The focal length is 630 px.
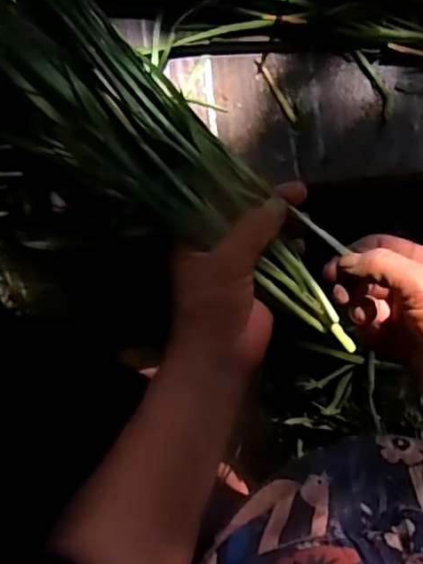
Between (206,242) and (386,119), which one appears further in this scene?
(386,119)

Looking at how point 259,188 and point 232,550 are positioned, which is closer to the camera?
point 232,550

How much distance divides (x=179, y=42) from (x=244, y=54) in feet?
0.171

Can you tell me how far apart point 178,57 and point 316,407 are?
0.346 m

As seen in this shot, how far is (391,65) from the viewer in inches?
19.18

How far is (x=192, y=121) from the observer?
1.359 feet

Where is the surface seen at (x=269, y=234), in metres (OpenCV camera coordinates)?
(0.037, -0.029, 0.392)

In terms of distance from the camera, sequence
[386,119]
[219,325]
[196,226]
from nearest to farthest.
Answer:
[219,325]
[196,226]
[386,119]

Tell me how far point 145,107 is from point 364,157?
6.78 inches

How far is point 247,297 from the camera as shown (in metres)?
0.378

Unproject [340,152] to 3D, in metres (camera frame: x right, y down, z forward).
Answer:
(0.099, -0.099, 0.479)

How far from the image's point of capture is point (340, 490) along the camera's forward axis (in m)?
0.359

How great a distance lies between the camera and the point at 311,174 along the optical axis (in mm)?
484

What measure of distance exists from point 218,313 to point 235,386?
49 mm

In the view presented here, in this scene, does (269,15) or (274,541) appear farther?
(269,15)

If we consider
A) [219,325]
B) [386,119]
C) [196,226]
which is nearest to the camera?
[219,325]

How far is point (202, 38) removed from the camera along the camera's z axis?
0.502 metres

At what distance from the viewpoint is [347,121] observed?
482 mm

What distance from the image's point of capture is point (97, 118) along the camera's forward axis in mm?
414

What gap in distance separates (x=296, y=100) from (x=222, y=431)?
0.263 m

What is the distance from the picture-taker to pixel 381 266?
0.371 meters

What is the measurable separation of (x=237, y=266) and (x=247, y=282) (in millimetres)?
12

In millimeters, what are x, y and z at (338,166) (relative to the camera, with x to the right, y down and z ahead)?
(97, -88, 481)
